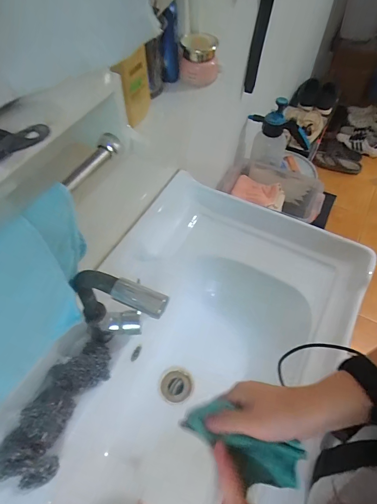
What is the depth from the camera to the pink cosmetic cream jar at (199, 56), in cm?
45.7
